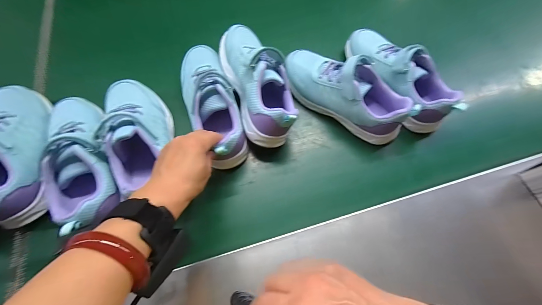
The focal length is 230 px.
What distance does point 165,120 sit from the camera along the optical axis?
40.7 centimetres

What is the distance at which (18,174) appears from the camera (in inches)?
13.25

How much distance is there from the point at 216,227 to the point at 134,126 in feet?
0.625

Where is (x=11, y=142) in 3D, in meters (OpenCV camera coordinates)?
(-0.374, -0.014, 0.339)

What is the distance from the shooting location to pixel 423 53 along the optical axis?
0.393 meters

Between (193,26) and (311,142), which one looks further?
(193,26)

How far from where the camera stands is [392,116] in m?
0.362

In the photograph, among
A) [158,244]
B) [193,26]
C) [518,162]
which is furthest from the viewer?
[193,26]

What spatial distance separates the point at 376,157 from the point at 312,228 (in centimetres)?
18.3

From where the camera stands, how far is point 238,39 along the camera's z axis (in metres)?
0.407

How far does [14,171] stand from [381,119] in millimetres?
545

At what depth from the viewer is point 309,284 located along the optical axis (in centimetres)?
18.6

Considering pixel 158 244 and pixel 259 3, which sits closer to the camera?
pixel 158 244

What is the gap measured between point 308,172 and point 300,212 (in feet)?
0.226

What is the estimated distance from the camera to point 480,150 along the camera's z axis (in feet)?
1.419

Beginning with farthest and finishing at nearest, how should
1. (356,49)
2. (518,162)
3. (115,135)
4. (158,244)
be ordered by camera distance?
(356,49) > (518,162) > (115,135) > (158,244)

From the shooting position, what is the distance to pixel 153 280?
23.3 centimetres

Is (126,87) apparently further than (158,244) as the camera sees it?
Yes

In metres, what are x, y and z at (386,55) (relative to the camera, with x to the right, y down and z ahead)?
(0.206, -0.174, 0.419)

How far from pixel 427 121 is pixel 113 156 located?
50.3 centimetres

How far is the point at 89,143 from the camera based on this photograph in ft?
1.068

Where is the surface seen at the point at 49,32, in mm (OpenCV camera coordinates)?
(-481, -260, 509)

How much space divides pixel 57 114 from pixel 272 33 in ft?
2.736
